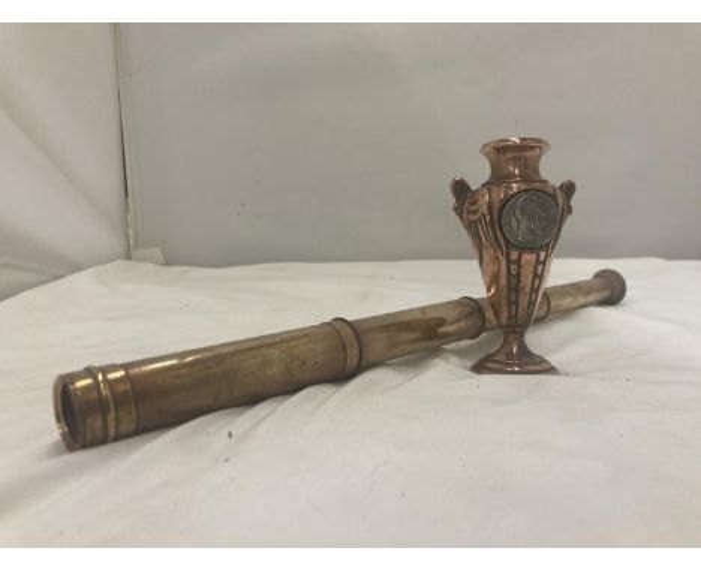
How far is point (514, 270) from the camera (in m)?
0.27
